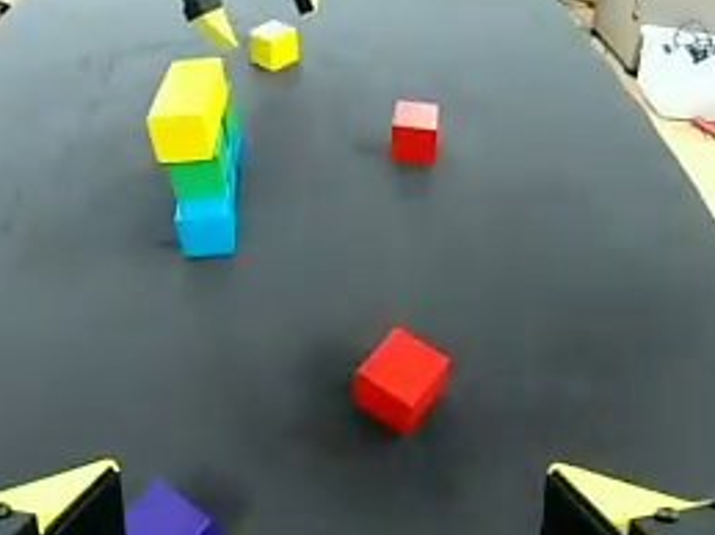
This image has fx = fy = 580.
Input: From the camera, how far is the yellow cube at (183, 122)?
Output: The depth at the yellow cube at (183, 122) is 28.5cm.
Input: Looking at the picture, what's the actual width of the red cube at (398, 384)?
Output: The estimated width of the red cube at (398, 384) is 3.4cm.
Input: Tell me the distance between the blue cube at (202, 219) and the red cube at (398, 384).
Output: From the blue cube at (202, 219) to the red cube at (398, 384) it is 14.5cm.
